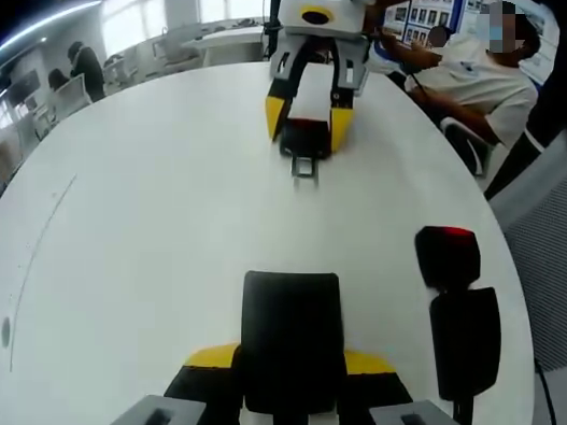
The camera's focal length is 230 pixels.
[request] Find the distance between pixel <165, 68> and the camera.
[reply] approximately 97.1 in
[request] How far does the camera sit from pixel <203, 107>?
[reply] approximately 12.8 in
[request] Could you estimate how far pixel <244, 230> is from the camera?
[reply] approximately 6.8 in
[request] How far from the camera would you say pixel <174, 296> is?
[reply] approximately 5.4 in
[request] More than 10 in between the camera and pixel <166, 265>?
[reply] no
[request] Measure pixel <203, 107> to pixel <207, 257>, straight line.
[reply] approximately 10.8 in
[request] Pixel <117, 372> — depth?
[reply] approximately 3.8 in
